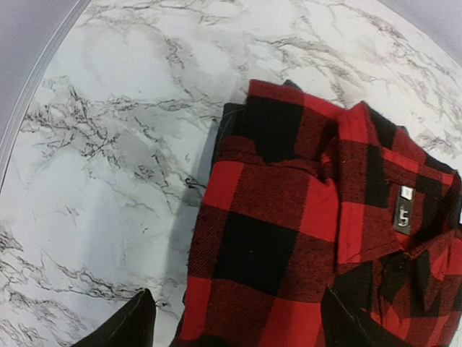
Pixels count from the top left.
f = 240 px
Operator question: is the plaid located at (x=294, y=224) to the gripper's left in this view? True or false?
false

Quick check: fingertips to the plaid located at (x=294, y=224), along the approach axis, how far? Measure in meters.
about 0.041 m

